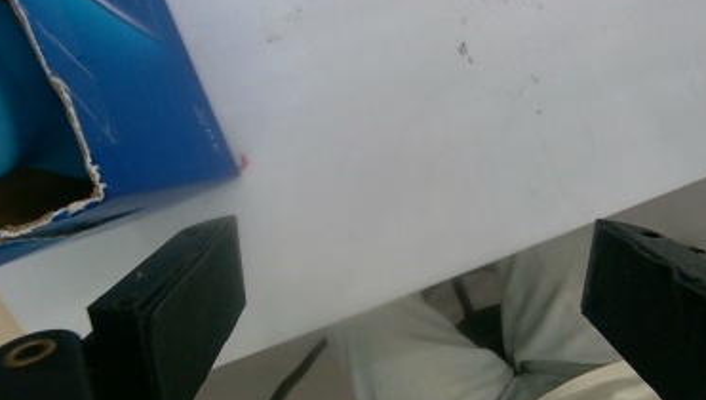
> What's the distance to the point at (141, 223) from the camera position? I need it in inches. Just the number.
13.1
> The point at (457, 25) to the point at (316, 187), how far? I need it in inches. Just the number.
6.4
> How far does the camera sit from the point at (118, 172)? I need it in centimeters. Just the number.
17.7
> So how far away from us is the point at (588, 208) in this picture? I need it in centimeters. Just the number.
31.9
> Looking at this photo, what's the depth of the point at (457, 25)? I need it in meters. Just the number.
0.307
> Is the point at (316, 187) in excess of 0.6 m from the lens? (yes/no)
No.
